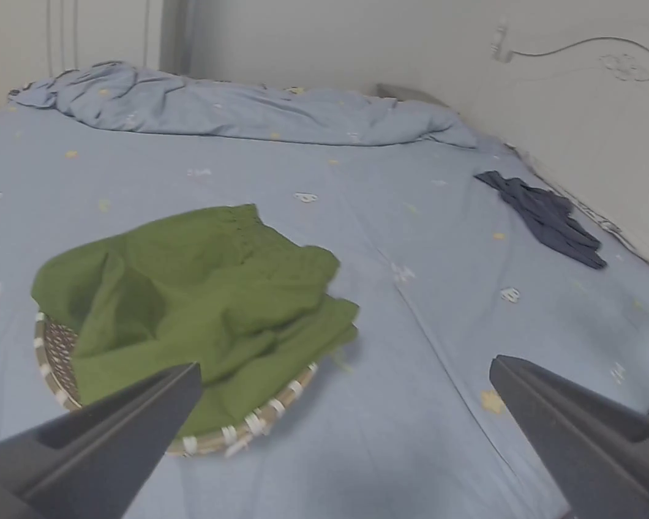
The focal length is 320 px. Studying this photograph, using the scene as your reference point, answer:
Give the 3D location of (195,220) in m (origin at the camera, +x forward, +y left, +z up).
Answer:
(0.346, 0.148, 0.042)

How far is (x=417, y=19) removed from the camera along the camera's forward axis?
152.7cm

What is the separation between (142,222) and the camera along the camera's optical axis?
0.47 m

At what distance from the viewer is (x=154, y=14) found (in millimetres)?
862

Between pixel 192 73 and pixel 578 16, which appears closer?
pixel 578 16

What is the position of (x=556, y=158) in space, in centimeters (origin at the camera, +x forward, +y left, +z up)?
(107.0, -96.7, 39.4)

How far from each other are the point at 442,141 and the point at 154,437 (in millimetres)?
1243

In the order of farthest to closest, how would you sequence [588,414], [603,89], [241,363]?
[603,89] > [241,363] > [588,414]

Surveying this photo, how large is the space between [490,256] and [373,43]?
1603 millimetres

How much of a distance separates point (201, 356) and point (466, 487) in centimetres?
29.7

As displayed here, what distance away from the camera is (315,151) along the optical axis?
31.39 inches

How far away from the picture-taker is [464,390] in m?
0.37

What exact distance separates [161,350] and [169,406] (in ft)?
0.49

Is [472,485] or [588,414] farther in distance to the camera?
[472,485]

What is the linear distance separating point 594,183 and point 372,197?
96.2 centimetres

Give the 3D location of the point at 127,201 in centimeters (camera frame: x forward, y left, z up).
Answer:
(49.7, 34.6, 9.2)

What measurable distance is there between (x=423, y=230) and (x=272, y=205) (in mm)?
308

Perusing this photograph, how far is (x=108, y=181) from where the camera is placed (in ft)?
1.72

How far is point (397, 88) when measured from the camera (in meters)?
1.75

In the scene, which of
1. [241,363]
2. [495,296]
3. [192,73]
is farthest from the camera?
[192,73]

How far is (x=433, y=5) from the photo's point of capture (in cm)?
147.7

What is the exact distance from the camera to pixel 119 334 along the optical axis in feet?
0.73
